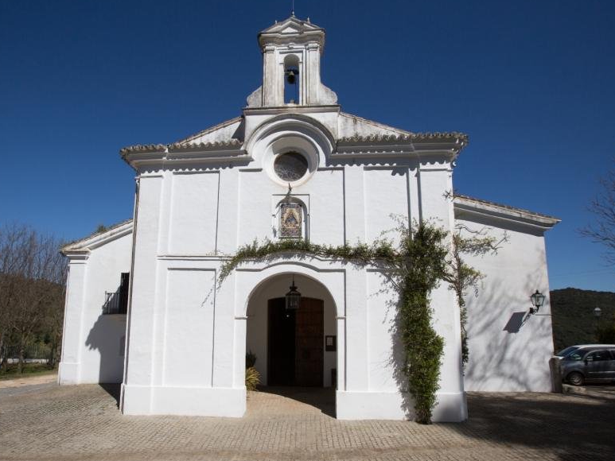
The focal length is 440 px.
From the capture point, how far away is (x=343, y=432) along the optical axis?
363 inches

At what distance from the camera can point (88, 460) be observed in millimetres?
7758

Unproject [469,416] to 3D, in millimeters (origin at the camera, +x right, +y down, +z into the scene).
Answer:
(3846, 4421, 10498)

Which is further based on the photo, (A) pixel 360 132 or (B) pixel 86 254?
(B) pixel 86 254

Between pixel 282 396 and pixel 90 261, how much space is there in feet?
28.4

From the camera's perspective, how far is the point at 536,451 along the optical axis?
7948 mm

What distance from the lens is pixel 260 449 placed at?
8.26m

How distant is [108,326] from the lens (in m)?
15.7

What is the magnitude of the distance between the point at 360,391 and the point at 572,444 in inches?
168

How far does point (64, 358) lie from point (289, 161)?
10.8 meters

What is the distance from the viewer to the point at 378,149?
11.3 m

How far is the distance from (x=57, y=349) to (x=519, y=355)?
26409mm

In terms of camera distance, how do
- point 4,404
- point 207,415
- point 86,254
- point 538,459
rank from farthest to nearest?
point 86,254
point 4,404
point 207,415
point 538,459

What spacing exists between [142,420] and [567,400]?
37.0ft

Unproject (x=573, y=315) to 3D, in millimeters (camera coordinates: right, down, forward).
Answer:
(20024, 6376, 33180)

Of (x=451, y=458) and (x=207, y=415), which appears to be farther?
(x=207, y=415)

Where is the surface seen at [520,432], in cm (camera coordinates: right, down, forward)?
(440, 418, 910)

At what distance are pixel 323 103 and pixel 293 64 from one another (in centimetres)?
177

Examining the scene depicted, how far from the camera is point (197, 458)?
25.7ft

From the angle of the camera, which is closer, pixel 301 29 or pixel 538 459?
pixel 538 459

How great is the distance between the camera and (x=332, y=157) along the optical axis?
447 inches

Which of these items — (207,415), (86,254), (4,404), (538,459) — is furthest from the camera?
(86,254)

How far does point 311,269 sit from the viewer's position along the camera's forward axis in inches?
431
